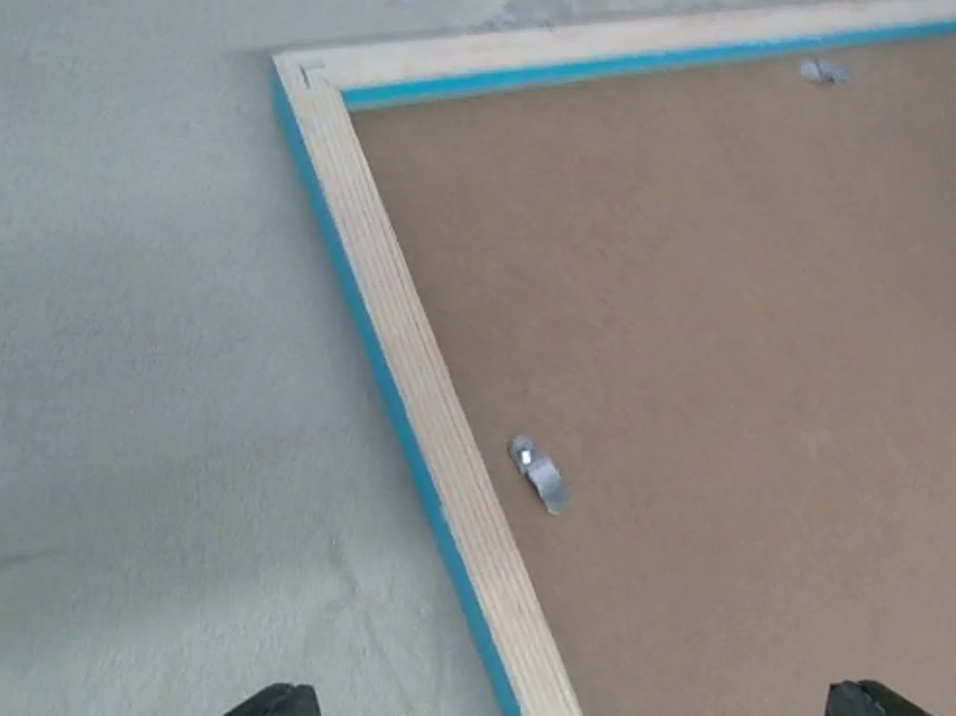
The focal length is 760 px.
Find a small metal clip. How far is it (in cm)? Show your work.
Position in the image: (531, 459)
Edge pixels: (516, 438), (564, 506)
Apparent size = √((564 − 516)² + (506 − 438)²) = 83 px
Real size ≈ 2.4 cm
Depth = focal length × real size ÷ apparent size = 760 × 2.4 ÷ 83 = 22.0 cm
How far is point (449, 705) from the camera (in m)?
0.193
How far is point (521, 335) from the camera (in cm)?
23.0
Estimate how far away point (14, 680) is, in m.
0.166
